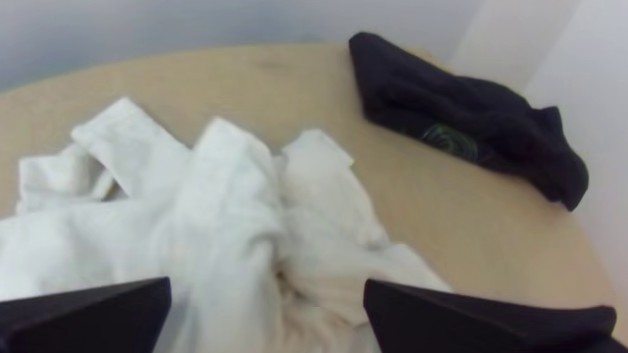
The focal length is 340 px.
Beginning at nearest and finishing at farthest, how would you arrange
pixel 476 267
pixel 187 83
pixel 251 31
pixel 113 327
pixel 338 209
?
pixel 113 327 < pixel 338 209 < pixel 476 267 < pixel 187 83 < pixel 251 31

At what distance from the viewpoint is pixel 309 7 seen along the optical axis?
411 millimetres

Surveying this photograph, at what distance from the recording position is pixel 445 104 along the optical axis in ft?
1.017

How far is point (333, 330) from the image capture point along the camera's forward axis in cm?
13.3

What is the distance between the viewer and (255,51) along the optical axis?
332mm

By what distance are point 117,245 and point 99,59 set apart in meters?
0.262

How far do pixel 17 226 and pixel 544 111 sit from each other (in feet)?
1.807

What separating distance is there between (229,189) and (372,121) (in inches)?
8.08

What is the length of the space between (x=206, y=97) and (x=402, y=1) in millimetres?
412

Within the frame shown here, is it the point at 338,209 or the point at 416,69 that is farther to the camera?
the point at 416,69

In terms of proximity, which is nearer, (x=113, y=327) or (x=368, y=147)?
(x=113, y=327)

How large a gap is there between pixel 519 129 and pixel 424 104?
0.109m

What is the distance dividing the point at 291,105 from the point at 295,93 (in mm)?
19

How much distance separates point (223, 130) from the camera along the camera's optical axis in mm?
134

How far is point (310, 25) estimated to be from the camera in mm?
436

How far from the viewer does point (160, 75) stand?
0.264 m

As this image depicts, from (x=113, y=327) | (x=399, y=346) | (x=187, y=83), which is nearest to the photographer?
(x=113, y=327)

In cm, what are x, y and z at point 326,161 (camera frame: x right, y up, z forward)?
(0.7, 0.9, 19.5)

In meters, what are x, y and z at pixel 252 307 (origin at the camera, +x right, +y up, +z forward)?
(-0.018, -0.040, 0.097)

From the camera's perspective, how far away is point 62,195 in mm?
146

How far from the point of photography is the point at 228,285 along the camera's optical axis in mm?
101

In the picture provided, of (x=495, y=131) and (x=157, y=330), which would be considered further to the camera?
(x=495, y=131)

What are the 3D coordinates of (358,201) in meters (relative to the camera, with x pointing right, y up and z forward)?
(0.024, -0.013, 0.184)
